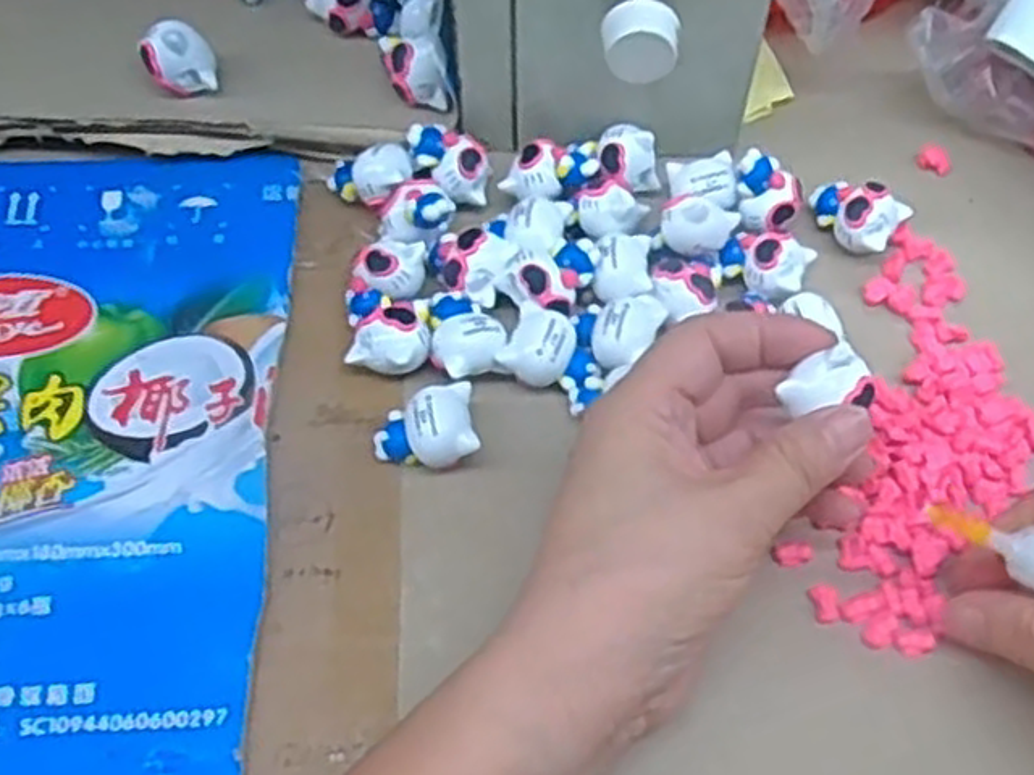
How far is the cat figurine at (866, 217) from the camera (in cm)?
40.3
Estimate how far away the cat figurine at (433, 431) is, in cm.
34.9
